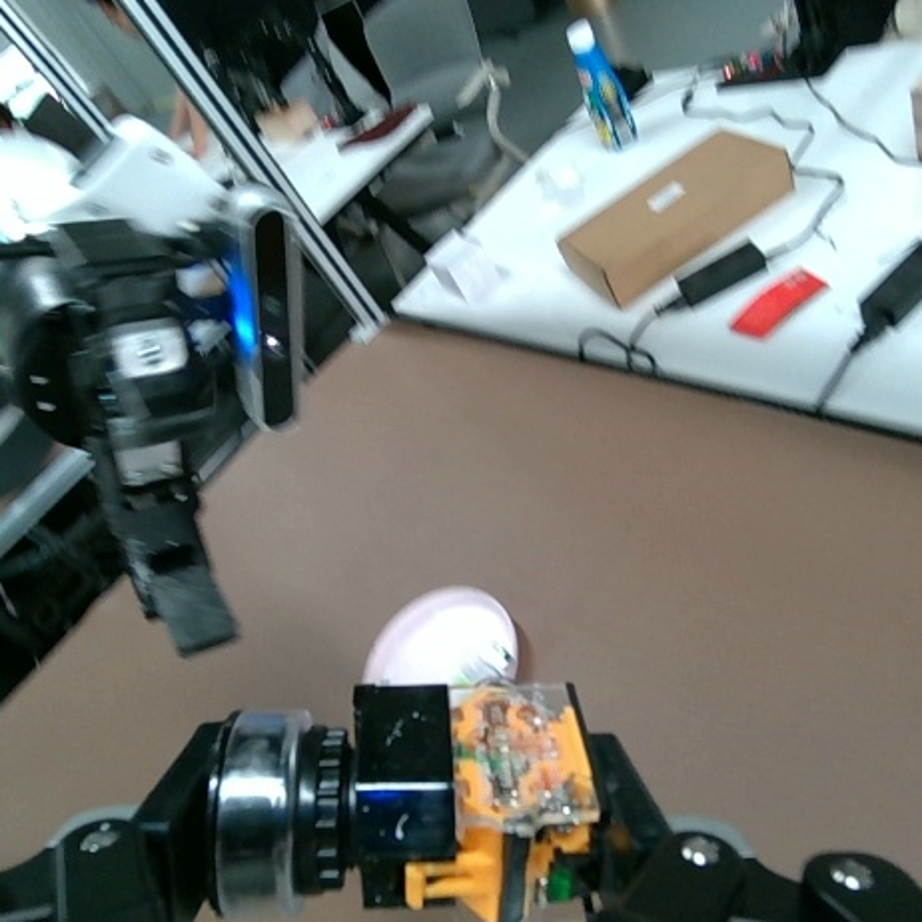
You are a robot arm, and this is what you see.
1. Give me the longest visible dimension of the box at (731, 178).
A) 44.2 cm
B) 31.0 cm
B
